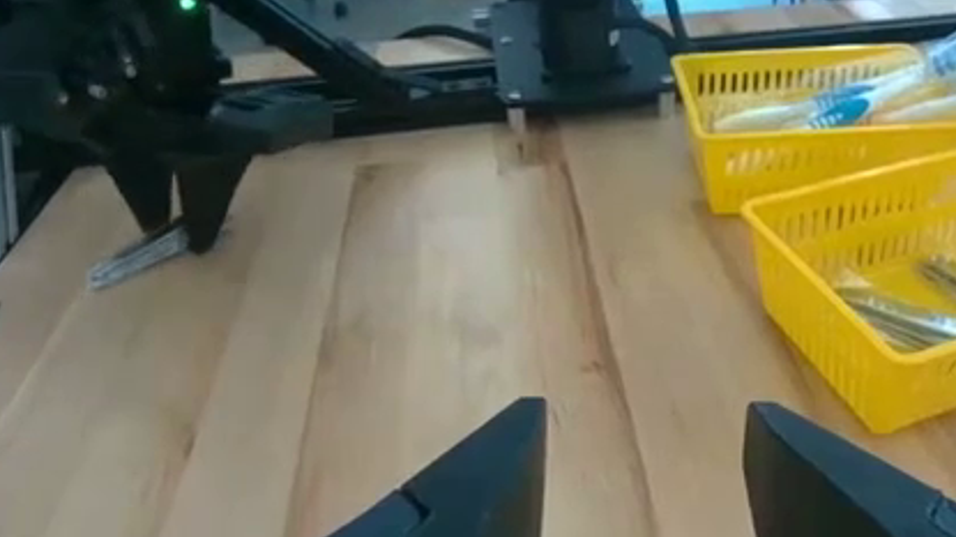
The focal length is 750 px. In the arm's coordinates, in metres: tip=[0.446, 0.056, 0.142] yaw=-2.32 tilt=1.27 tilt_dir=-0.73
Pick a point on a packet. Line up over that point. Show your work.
Packet: at (143, 261)
Going straight down, the gripper lands: below the image
Offset right in the image ~ -0.268 m
Offset up in the image ~ 0.263 m
Image right, in the arm's axes = (cos(yaw), sin(yaw)) = (cos(-2.32), sin(-2.32)) = (-0.681, -0.732)
Image up, in the arm's axes = (-sin(yaw), cos(yaw)) = (0.732, -0.681)
Move = offset right * image right + offset up * image up = -0.268 * (-0.681, -0.732) + 0.263 * (0.732, -0.681) = (0.375, 0.017) m
Target = tip + move = (0.446, 0.056) + (0.375, 0.017) = (0.821, 0.073) m
Length of the move = sqrt(0.375**2 + 0.017**2) = 0.375 m
Lined up before the move (within 0.02 m)? 0.375 >= 0.02, so no
